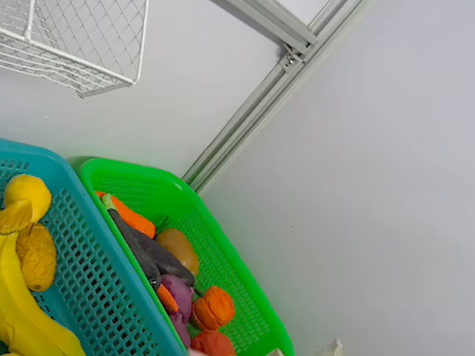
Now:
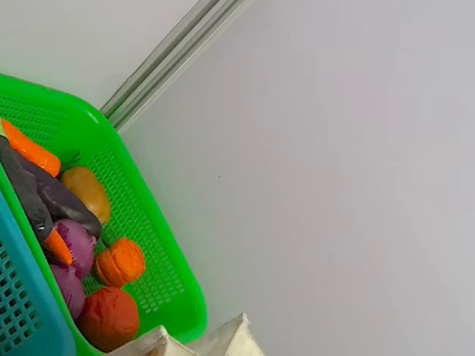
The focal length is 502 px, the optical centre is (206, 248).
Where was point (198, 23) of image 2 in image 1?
[264, 97]
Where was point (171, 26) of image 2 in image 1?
[240, 102]
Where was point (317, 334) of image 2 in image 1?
out of view
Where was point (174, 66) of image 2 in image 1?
[244, 135]
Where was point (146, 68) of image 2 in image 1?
[220, 139]
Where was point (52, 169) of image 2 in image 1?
[149, 233]
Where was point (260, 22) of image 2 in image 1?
[318, 91]
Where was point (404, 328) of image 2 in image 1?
out of view
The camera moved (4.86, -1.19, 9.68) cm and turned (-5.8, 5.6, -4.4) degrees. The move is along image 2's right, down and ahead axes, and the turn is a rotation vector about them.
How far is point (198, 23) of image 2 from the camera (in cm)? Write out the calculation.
Match in image 1: (264, 97)
Lens distortion: small, but non-square pixels can throw off triangulation
Estimated depth ≈ 72.2 cm
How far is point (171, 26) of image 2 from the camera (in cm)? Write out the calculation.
Match in image 1: (240, 102)
Lens distortion: small, but non-square pixels can throw off triangulation
Estimated depth ≈ 73.3 cm
